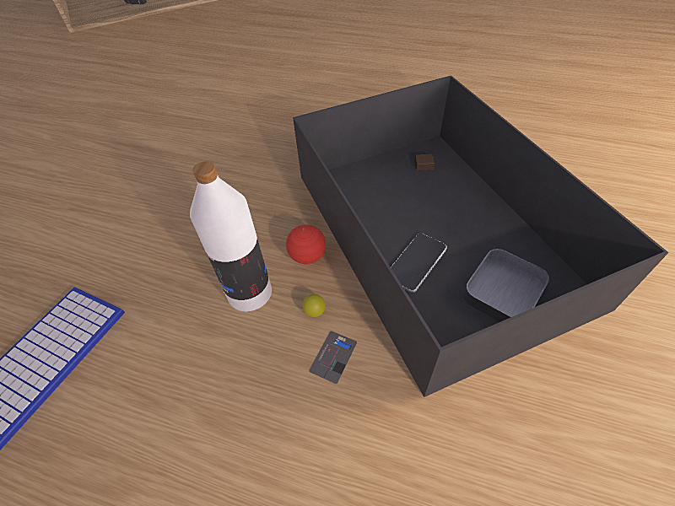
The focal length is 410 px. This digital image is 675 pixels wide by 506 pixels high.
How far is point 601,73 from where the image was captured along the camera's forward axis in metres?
1.278

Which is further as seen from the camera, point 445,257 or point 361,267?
point 445,257

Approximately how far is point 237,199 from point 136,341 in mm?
356

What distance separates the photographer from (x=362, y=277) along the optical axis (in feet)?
2.565

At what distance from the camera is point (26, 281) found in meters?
0.849

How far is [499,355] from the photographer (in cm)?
66.4

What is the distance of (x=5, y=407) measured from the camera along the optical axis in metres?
0.665

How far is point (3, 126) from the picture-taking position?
1.223 meters

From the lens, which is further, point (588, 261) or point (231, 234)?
point (588, 261)

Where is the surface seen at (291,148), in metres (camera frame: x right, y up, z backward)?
(-0.124, 0.280, -1.098)

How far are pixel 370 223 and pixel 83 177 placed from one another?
75.5cm

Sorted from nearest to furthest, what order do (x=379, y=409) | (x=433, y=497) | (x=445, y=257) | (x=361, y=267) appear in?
(x=433, y=497) → (x=379, y=409) → (x=361, y=267) → (x=445, y=257)

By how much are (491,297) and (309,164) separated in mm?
464

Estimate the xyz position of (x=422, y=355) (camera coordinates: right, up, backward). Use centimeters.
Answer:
(12.6, -15.2, -60.6)

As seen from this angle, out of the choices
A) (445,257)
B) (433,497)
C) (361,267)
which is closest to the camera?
(433,497)

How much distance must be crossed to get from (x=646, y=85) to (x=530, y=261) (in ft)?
2.780

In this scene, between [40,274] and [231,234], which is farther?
[40,274]

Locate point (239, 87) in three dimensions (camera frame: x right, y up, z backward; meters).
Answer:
(-0.316, 0.533, -1.313)

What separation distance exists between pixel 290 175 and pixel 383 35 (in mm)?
823

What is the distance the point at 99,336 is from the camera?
2.463ft

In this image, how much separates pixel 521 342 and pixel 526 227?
32.1 cm

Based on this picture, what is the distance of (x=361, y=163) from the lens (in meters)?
1.044

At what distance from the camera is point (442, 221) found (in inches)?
35.66
